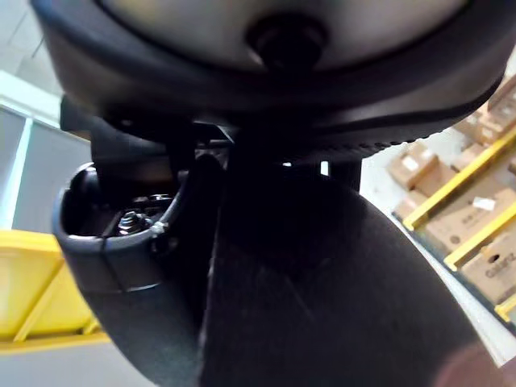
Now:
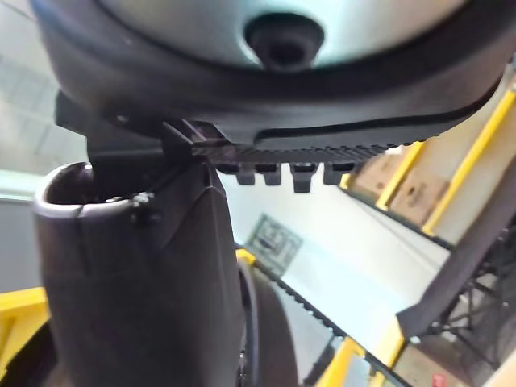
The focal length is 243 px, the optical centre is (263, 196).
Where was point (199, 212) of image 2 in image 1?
moved
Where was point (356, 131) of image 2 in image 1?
on the gripper
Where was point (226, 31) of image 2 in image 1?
moved
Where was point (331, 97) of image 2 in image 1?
moved
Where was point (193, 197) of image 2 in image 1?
moved
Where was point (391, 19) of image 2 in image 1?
moved
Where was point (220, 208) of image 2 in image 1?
moved
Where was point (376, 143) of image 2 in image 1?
on the gripper
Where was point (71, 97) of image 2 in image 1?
on the gripper
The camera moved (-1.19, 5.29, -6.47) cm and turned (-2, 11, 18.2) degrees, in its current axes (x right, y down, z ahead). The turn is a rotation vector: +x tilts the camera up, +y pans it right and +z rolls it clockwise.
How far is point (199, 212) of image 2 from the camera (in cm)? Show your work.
Same point in image 1: it moved, so can't triangulate
Depth ≈ 7.1 cm
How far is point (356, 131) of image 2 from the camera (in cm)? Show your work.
Same point in image 1: it moves with the camera, so can't triangulate
Depth ≈ 6.5 cm
